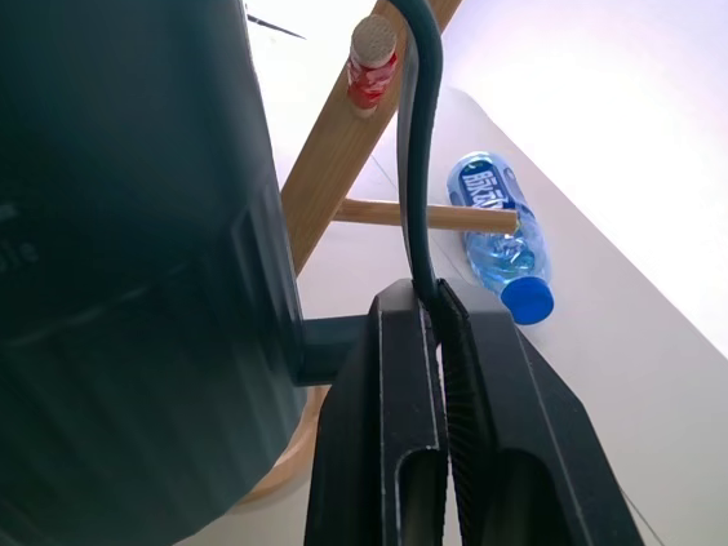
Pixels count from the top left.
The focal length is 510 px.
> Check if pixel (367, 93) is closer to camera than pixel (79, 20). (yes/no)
no
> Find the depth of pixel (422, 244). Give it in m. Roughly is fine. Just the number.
0.09
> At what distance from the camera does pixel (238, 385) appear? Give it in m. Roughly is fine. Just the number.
0.09
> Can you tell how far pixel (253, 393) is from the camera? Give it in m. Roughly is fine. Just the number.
0.09
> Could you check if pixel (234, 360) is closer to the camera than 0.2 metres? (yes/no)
yes
